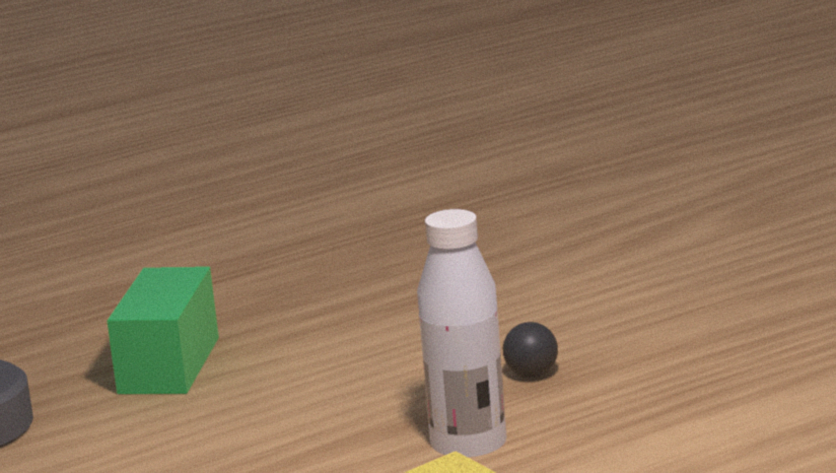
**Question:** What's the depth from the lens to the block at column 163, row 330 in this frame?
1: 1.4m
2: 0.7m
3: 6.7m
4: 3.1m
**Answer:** 1

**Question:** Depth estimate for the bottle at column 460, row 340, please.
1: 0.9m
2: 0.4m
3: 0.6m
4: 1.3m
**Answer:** 4

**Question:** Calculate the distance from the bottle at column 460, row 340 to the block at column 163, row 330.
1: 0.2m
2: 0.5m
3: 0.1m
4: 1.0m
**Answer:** 1

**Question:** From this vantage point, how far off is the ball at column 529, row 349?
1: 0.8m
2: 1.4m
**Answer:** 2

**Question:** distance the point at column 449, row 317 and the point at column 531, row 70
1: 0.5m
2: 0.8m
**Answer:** 2

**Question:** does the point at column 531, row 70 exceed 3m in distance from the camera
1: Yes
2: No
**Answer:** 2

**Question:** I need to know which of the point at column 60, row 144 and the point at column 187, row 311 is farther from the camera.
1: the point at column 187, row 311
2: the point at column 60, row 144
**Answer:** 2

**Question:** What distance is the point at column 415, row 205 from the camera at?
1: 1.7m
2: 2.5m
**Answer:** 1

